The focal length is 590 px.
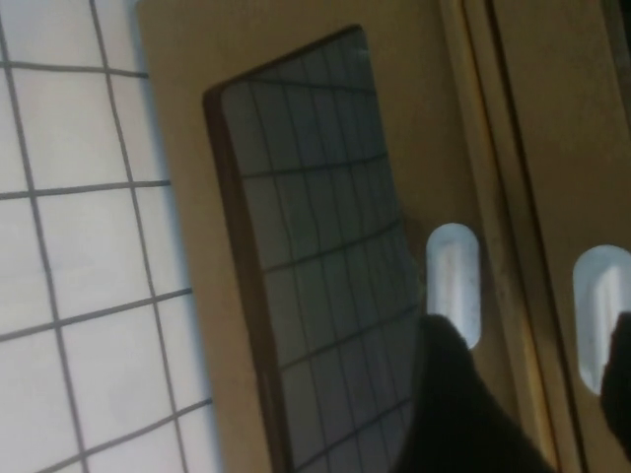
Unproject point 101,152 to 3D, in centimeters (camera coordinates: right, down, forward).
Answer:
(-8.4, -3.7, 24.4)

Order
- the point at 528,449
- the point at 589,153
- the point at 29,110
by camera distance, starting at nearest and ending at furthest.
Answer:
the point at 528,449
the point at 589,153
the point at 29,110

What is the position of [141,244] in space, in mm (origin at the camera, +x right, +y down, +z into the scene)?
(-69, 1, 249)

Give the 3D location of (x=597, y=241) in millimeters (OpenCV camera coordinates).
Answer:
(77, 0, 160)

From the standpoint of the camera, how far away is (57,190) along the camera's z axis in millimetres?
226

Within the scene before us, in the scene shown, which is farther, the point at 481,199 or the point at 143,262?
the point at 143,262

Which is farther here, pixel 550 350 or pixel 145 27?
pixel 145 27

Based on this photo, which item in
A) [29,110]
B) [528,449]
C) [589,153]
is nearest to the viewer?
[528,449]

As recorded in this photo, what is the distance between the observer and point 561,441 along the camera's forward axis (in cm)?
17.1

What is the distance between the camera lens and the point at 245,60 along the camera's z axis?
0.729 feet

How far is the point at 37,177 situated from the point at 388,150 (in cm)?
12.9

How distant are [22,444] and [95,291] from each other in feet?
0.191

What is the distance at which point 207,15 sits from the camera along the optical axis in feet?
0.752

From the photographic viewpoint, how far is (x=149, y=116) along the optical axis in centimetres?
26.4

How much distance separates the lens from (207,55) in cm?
23.2

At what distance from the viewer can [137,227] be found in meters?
0.249

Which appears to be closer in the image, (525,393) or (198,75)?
(525,393)

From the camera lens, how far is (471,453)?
0.068 m

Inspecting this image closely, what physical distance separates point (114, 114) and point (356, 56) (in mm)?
109

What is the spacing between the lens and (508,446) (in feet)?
0.229

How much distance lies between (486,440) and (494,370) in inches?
4.54

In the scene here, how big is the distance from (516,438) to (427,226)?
11.8 cm

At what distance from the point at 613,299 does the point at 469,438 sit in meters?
0.100
